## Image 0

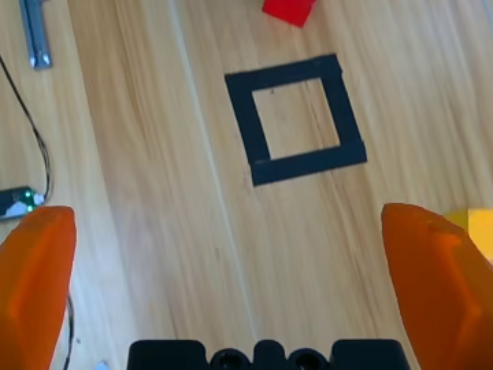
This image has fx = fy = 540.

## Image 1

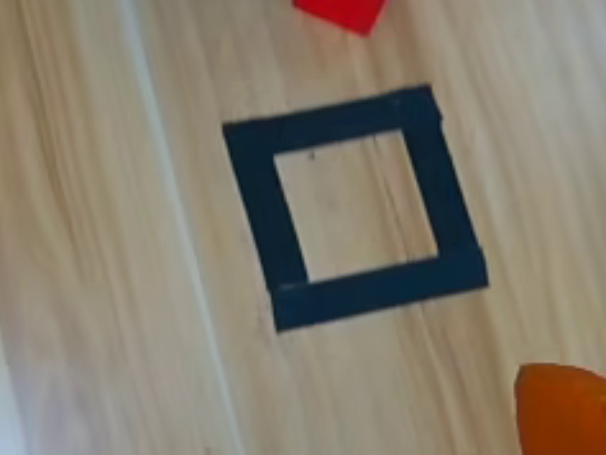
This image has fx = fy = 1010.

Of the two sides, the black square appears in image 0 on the right.
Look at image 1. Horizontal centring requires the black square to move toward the left.
